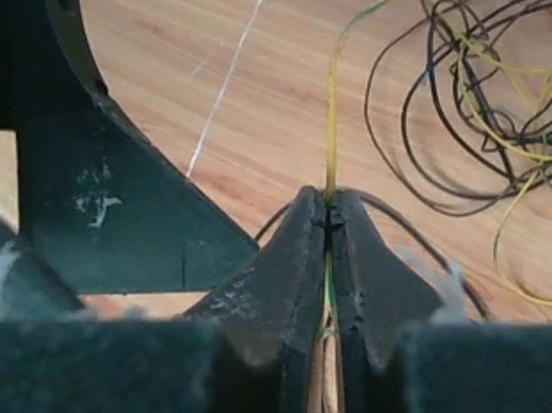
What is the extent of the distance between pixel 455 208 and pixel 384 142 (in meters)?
0.058

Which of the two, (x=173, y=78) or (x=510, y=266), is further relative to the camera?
(x=173, y=78)

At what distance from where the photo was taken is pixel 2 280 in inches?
4.51

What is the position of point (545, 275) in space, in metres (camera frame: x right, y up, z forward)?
(0.143, -0.037, 0.363)

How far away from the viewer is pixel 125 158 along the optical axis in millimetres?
206

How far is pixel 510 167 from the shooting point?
1.253 feet

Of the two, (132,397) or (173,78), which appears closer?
(132,397)

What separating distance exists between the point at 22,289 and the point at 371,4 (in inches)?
14.37

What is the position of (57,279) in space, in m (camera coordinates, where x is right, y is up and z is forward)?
(-0.036, -0.012, 0.119)

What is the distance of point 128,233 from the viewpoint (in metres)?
0.207

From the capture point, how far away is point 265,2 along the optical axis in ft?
1.512

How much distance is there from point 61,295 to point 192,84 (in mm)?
361

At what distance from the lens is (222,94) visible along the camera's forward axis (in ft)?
1.491

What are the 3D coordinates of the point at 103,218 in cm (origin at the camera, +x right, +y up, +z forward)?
(-5.0, -0.3, 21.0)

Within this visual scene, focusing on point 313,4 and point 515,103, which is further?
point 313,4

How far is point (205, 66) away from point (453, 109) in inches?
6.70

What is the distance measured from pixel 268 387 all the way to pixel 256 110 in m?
0.404

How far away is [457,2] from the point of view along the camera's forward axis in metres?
0.415

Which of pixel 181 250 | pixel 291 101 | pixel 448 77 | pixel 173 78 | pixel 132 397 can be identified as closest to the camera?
pixel 132 397

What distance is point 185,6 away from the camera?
18.96 inches

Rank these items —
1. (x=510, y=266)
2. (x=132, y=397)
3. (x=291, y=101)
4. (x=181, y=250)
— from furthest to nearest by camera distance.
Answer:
1. (x=291, y=101)
2. (x=510, y=266)
3. (x=181, y=250)
4. (x=132, y=397)

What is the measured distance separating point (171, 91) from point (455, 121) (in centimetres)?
19.2

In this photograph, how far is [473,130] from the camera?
0.394m
